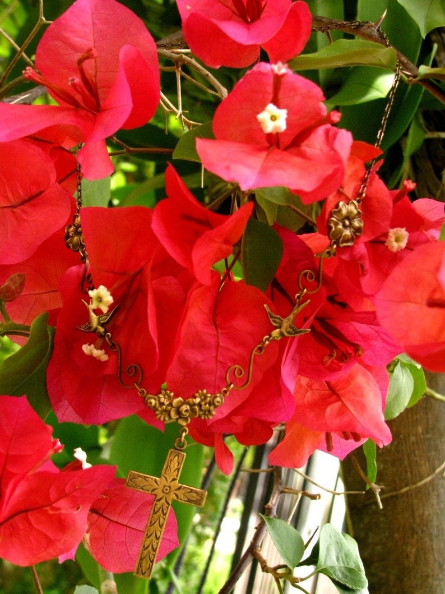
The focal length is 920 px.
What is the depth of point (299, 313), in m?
0.29
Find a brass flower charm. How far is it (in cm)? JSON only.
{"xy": [184, 406], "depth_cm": 28.7}
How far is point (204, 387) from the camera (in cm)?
28.8
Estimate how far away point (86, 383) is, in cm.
29.9
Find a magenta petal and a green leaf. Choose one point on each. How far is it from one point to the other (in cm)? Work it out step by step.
Magenta petal: pixel (271, 167), depth ≈ 25.2 cm
Green leaf: pixel (346, 56), depth ≈ 29.7 cm
Difference across the image ≈ 5.0 cm
Depth difference = 29.7 − 25.2 = 4.5 cm
Distance = √(difference across the image² + depth difference²) = √(5.0² + 4.5²) = 6.7 cm
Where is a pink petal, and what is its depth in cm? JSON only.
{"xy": [124, 527], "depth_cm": 32.0}
